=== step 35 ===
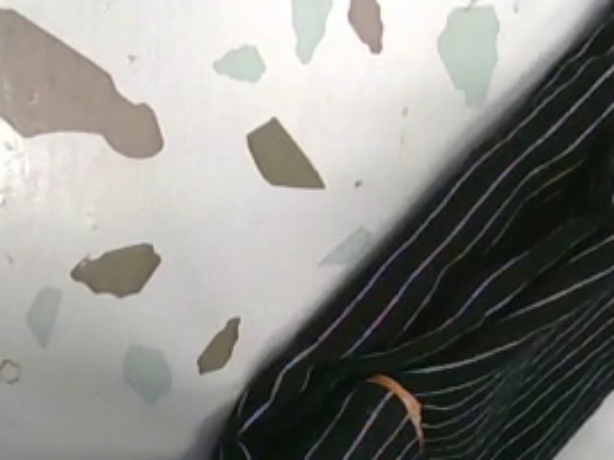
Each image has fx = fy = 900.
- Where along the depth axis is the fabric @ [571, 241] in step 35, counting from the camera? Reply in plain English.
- Estimated at 0.172 meters.
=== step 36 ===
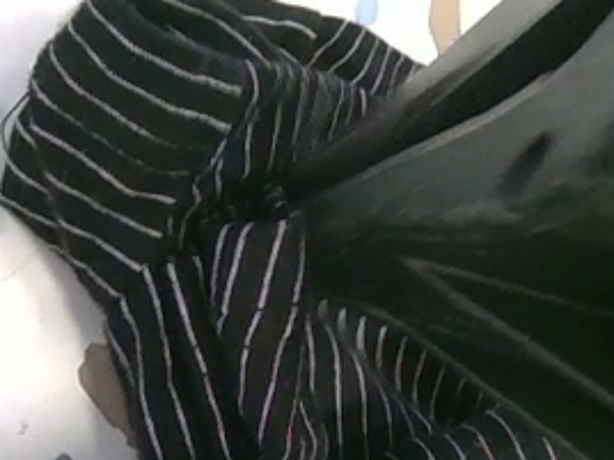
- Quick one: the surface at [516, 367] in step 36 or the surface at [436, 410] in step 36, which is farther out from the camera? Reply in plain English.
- The surface at [436, 410] in step 36.
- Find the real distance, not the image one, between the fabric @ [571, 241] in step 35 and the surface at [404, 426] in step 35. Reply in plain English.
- Roughly 0.050 meters in a straight line.
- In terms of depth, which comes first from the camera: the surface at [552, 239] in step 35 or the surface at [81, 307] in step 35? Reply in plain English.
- It looks like the surface at [81, 307] in step 35 is nearer.
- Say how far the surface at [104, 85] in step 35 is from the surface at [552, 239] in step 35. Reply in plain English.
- My estimate is 0.095 meters.
